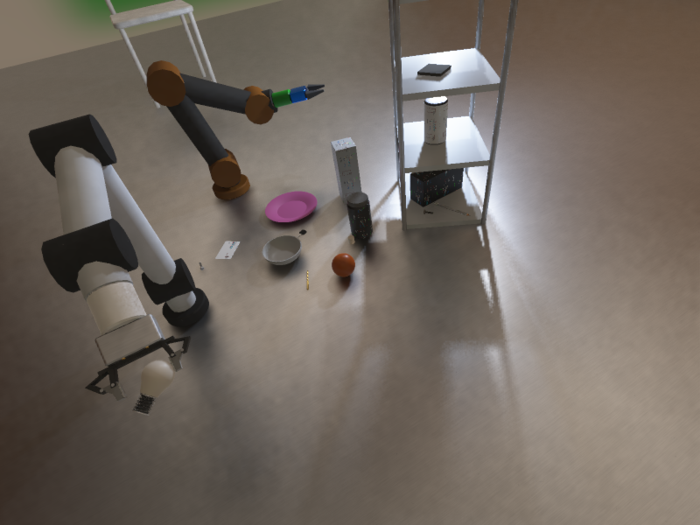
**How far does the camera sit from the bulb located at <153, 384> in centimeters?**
55

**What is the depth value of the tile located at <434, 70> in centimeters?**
99

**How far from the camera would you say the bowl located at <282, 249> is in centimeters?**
120

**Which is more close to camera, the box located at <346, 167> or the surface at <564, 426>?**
surface at <564, 426>

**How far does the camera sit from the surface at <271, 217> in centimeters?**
132

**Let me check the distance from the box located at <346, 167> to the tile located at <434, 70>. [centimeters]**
39

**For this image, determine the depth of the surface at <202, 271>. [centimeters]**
118

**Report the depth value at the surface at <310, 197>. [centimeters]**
138

